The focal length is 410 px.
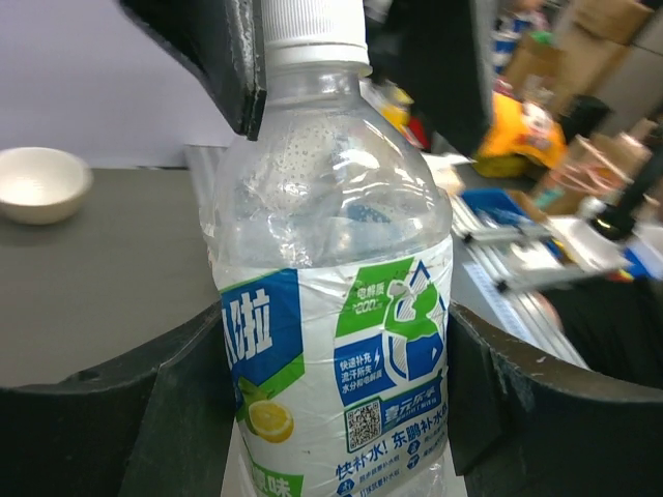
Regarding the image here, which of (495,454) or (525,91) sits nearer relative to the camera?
(495,454)

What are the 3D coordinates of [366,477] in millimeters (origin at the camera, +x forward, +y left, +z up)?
(99, -7, -56)

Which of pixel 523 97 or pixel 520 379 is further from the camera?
pixel 523 97

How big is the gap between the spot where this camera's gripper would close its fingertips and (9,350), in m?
0.464

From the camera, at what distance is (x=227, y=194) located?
9.3cm

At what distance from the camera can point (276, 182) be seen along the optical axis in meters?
0.090

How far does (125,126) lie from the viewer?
67.4 centimetres

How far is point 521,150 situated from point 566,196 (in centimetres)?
54.2

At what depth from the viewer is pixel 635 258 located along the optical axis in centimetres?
126.4

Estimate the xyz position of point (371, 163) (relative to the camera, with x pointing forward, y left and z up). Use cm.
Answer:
(9.2, -0.8, 2.0)

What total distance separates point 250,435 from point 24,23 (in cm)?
66.4

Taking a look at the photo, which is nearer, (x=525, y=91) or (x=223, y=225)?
(x=223, y=225)

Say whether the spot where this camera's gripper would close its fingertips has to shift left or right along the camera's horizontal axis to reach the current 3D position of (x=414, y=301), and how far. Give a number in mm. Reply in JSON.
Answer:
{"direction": "right", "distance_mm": 17}

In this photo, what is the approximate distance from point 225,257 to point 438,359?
0.060 meters

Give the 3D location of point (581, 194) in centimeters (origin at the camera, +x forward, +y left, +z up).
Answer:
(215.6, -131.6, 29.6)

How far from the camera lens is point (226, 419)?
0.114 metres

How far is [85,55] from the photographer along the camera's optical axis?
57.5 cm

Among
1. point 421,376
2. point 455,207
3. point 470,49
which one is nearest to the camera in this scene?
point 421,376

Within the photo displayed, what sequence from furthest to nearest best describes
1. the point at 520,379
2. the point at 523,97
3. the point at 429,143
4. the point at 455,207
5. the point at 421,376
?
the point at 523,97 → the point at 429,143 → the point at 455,207 → the point at 421,376 → the point at 520,379

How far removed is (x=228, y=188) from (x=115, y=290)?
50.7 cm

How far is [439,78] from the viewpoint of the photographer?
13.4cm

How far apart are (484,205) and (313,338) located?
1754 mm

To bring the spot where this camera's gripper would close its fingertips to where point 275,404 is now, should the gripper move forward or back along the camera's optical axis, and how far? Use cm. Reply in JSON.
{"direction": "back", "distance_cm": 5.7}

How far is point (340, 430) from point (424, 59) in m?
0.121

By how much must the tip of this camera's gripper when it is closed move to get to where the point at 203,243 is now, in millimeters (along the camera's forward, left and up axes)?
(474, 206, 27)

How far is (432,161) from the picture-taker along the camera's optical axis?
824 mm

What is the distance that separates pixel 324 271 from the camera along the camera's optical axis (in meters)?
0.085
